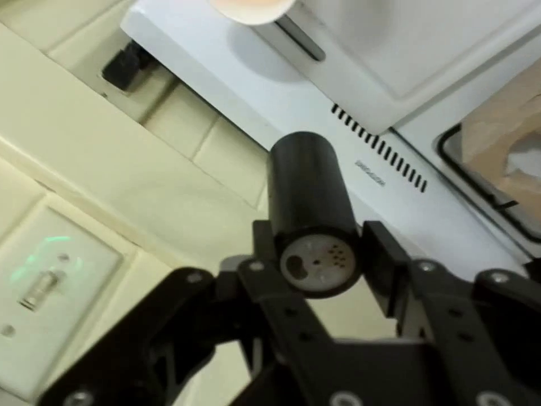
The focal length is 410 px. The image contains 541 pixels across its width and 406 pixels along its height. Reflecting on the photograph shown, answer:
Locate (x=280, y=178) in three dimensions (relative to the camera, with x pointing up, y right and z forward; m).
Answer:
(0.011, 0.004, 0.186)

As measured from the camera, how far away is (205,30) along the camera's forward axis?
411 mm

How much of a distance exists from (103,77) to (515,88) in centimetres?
38.9

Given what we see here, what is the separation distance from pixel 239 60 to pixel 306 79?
0.08m

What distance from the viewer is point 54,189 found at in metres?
0.34

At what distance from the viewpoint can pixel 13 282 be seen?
0.29 m

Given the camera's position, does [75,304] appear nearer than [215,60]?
Yes

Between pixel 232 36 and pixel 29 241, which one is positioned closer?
pixel 29 241

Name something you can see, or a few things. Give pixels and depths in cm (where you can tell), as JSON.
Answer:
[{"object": "smooth black cylinder", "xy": [307, 188], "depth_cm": 17.2}, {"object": "light switch", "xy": [31, 301]}]

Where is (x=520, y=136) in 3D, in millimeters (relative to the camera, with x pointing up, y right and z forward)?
(58, 217, 379)

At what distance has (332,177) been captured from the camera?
0.18 metres

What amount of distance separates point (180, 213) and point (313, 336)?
296mm

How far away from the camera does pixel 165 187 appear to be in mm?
371

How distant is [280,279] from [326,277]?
0.05 m

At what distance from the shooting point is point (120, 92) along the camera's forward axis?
0.39m

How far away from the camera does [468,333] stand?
0.305 ft

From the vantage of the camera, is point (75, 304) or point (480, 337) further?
point (75, 304)

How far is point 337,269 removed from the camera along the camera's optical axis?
0.534ft
